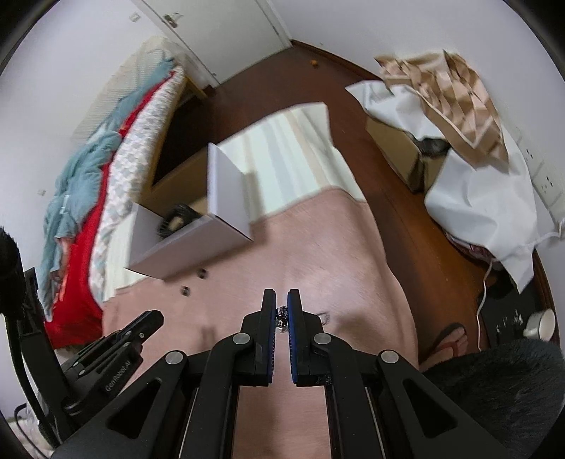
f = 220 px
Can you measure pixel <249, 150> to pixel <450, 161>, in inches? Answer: 19.7 inches
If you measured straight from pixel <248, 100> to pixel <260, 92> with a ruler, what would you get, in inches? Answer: 4.3 inches
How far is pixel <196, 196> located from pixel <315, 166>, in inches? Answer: 7.6 inches
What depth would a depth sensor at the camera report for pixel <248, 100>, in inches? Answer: 52.5 inches
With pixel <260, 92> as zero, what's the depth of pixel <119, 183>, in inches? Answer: -28.5 inches
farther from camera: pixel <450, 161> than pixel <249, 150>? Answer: yes
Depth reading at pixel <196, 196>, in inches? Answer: 13.1 inches
